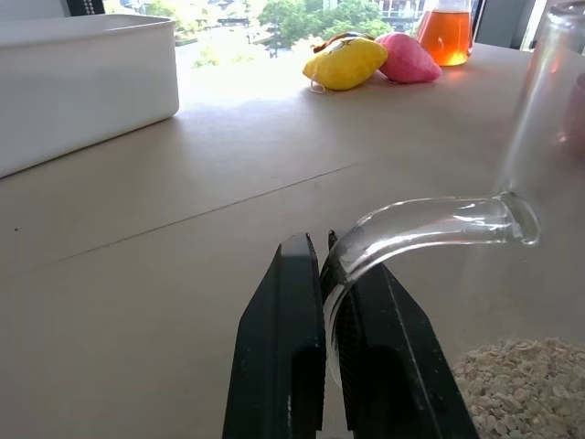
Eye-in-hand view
Say the depth of the point at <137, 162>.
A) 295 mm B) 524 mm
A

I'm wondering how far the point at <95, 181> is from the point at <137, 162>.
A) 18 mm B) 38 mm
B

Report the depth value at the point at <211, 191>.
A) 511 mm B) 360 mm C) 253 mm
C

Compute the depth of the point at <93, 283> in camera coordinates.
A) 89 mm B) 179 mm C) 362 mm D) 44 mm
B

I want to know how far the point at <95, 181> is from the camera.
A) 521 mm B) 269 mm
B

Looking at this photo, would you say the point at <121, 150> is nearer to the camera than the point at <298, 235>?
A) No B) Yes
A

Quick check: how far is the point at <298, 235> from the point at <121, 150>?
A) 280 mm B) 155 mm
A

From where this photo was taken, how far away is the point at <381, 169>?
A) 174 mm B) 439 mm C) 276 mm
C

